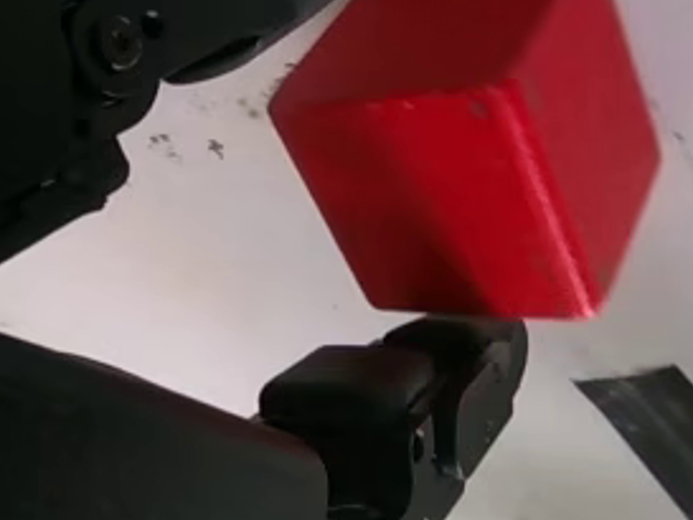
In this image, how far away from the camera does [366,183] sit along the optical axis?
6.52 inches

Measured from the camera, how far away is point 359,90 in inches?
6.19

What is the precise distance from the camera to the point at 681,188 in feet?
0.660

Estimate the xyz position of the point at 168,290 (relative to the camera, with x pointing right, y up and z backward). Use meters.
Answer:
(-0.057, -0.010, -0.316)

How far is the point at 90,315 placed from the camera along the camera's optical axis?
35.4cm

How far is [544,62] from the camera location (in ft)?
0.493

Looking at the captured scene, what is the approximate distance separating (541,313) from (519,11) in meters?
0.049

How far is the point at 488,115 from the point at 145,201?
0.532ft

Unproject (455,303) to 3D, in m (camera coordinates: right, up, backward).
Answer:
(0.018, -0.007, -0.176)

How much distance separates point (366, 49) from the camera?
6.63 inches

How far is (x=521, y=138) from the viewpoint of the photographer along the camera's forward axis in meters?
0.146

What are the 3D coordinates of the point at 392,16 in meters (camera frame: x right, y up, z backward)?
(0.008, 0.043, -0.175)

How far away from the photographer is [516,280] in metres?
0.165

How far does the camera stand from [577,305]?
16.4 centimetres

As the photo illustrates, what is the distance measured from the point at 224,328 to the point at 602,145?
0.171 meters
